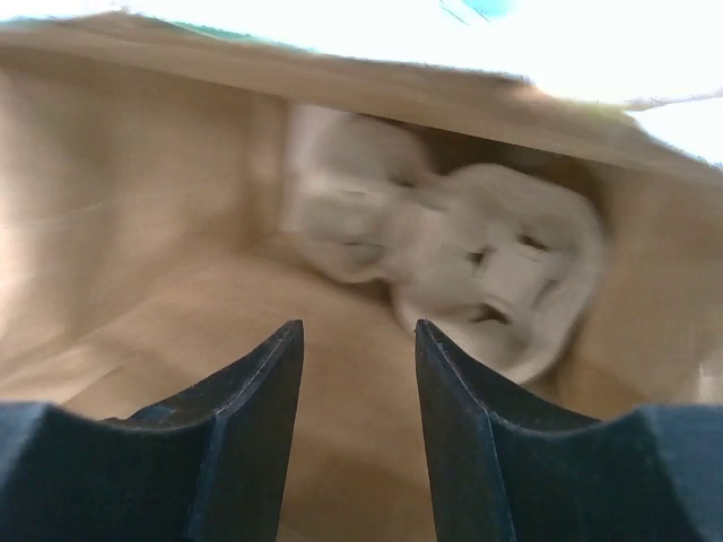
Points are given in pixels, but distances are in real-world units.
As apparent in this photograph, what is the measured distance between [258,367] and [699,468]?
0.278 feet

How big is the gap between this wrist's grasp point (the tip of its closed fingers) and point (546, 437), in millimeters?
108

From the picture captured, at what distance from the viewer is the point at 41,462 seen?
0.03 meters

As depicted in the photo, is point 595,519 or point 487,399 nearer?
point 595,519

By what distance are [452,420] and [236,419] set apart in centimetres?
4.2

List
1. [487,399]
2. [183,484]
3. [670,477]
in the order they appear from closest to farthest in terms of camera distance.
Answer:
1. [670,477]
2. [183,484]
3. [487,399]

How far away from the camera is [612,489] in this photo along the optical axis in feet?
0.13

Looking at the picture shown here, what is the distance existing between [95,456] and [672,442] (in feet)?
0.16

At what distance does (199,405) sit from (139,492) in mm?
31

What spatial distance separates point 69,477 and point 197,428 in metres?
0.02

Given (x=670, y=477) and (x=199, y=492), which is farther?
(x=199, y=492)

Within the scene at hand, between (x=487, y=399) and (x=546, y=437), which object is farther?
(x=487, y=399)

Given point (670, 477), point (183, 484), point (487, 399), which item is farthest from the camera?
point (487, 399)

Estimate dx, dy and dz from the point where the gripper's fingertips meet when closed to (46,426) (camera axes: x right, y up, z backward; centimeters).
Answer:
(-2.4, 0.7, 11.4)

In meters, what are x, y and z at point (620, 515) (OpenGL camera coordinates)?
(0.022, -0.021, -0.038)

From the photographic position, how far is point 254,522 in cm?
8.6

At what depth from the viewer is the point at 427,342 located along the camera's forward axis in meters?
0.12

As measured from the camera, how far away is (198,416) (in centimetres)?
7.4

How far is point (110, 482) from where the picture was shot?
0.04 meters

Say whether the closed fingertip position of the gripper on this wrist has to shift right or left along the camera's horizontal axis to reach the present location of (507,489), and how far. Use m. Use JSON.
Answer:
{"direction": "right", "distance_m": 0.020}

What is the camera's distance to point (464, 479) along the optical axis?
0.256 feet

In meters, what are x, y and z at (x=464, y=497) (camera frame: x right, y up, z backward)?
(0.018, -0.039, -0.078)

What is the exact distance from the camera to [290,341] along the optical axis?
125 millimetres

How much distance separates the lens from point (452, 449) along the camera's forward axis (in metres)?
0.09

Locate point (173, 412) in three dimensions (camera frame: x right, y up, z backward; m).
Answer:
(-0.032, -0.023, -0.074)
